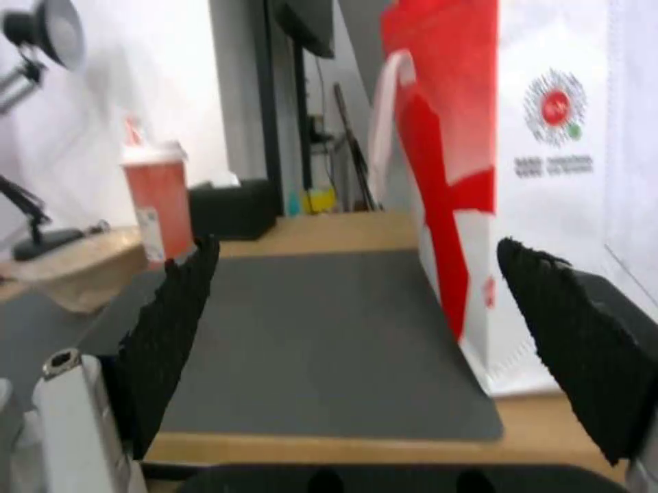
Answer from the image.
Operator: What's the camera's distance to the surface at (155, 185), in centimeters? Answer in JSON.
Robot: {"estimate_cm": 45.4}
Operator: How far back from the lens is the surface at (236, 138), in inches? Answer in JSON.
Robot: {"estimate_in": 39.9}
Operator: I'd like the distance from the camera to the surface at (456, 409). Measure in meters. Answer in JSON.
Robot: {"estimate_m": 0.316}
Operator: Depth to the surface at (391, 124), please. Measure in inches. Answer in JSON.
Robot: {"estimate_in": 14.0}
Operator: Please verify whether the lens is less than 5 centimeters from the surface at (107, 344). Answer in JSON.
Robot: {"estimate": false}
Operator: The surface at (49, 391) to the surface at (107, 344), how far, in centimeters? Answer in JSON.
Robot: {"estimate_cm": 1.1}
